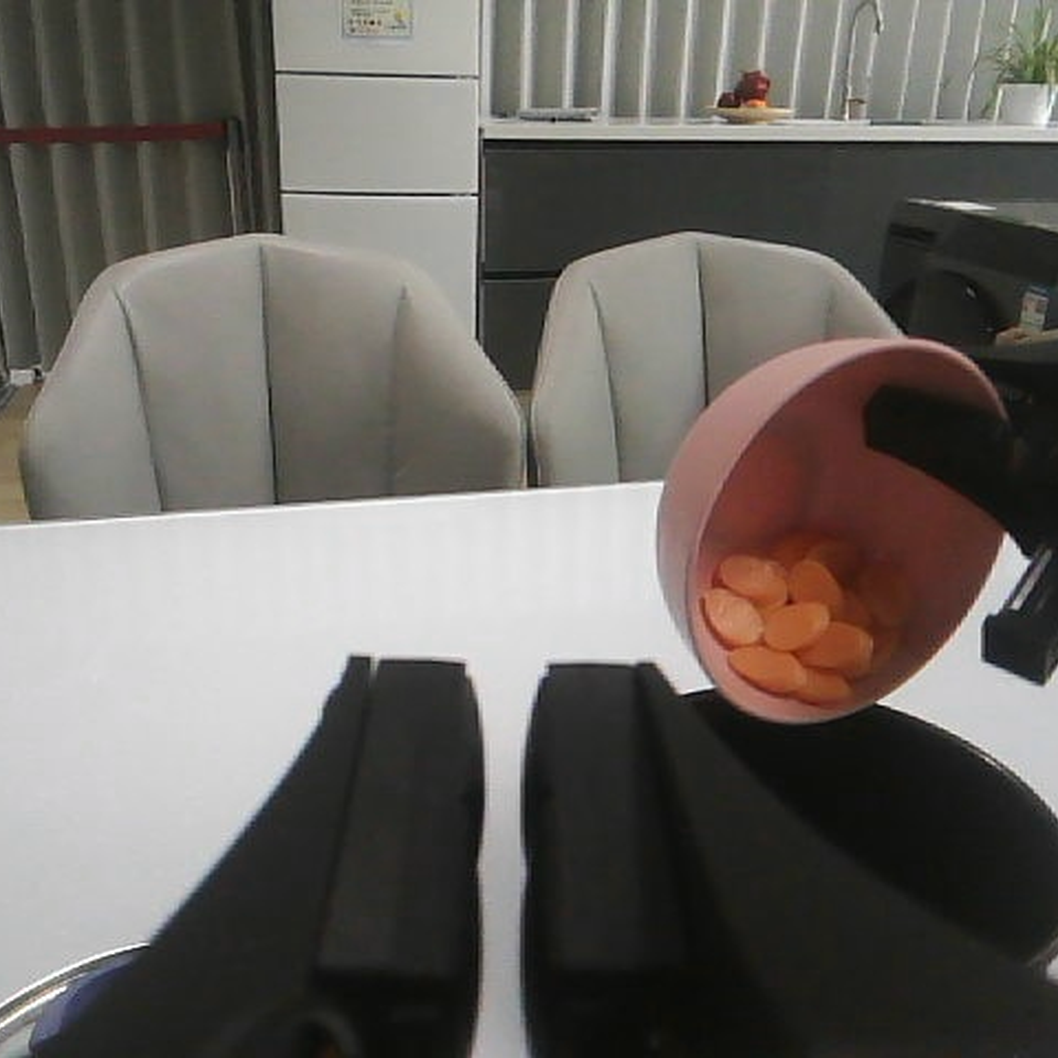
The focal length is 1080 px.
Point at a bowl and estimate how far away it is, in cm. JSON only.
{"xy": [774, 461], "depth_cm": 38.7}
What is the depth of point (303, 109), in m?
3.000
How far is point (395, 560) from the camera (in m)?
0.788
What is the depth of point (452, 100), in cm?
303.4
